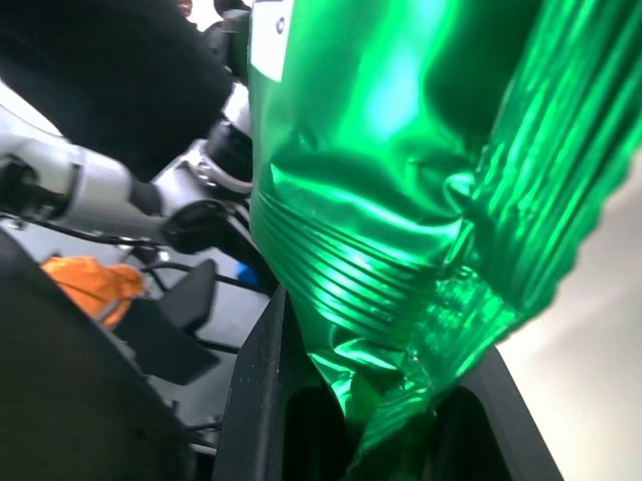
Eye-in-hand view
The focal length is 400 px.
the spot at (x=504, y=373) z-depth - 6 cm
distance from camera to the spot at (x=100, y=184) - 33 cm
viewer distance to the spot at (x=35, y=200) - 31 cm
the spot at (x=303, y=349) distance from lens - 6 cm
the spot at (x=64, y=184) to the spot at (x=504, y=373) dist - 35 cm
